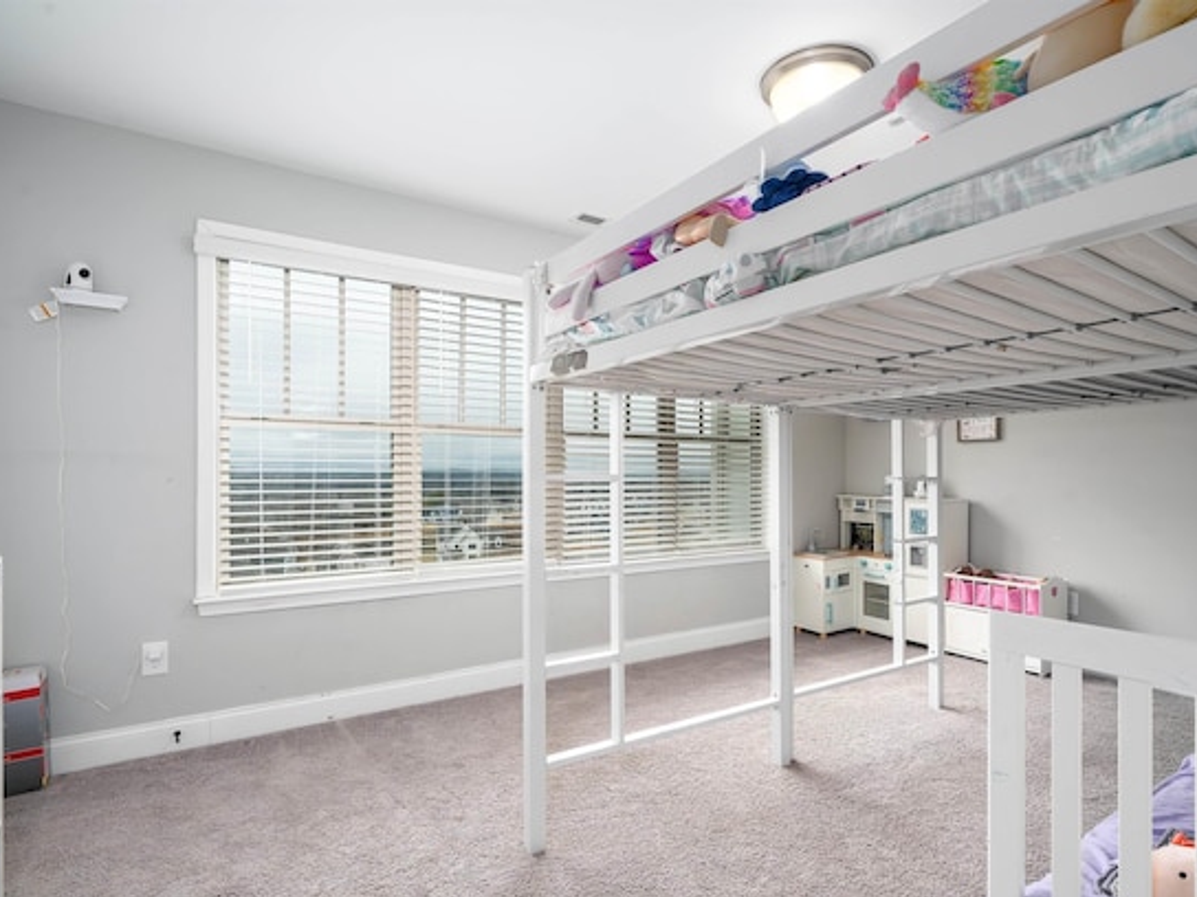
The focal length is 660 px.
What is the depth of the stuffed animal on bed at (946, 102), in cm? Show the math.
Endpoints: (883, 99), (1024, 94)
True size ≈ 18.7 cm
Apparent size = √((1024 - 883)² + (99 - 94)²) = 141 px
Distance from the camera = focal length × true size / apparent size = 660 × 18.7 / 141 = 87.5 cm
